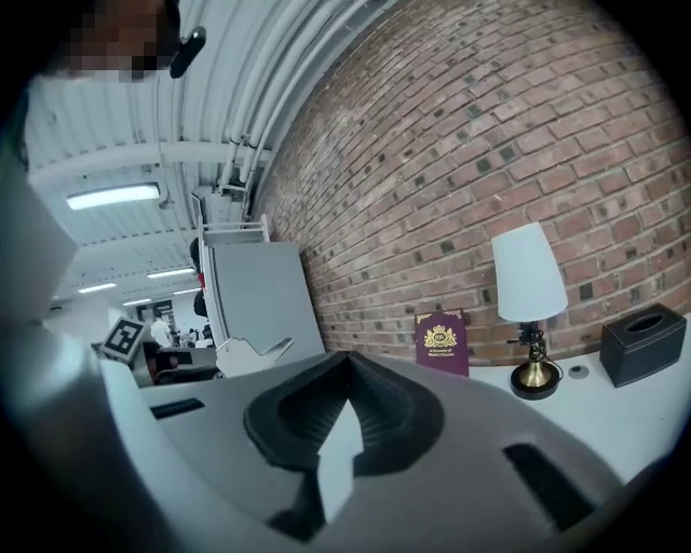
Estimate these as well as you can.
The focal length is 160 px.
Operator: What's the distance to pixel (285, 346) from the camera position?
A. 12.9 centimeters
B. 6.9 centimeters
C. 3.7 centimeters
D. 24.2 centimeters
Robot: D
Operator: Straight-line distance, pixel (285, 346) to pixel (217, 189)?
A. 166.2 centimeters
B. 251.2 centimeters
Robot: B
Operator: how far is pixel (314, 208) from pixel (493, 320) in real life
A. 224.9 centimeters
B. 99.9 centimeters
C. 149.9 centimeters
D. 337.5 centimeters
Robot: B
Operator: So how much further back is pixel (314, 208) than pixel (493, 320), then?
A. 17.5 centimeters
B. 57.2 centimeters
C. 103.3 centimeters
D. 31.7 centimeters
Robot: B
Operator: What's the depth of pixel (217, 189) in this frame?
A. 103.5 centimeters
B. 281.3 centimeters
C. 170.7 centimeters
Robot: C
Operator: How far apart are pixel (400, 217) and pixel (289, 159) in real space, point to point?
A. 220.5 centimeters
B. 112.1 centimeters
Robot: B
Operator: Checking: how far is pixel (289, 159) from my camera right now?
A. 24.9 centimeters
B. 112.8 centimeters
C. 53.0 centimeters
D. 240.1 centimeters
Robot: B
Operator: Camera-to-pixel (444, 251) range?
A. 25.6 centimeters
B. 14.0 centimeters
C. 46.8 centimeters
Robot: C
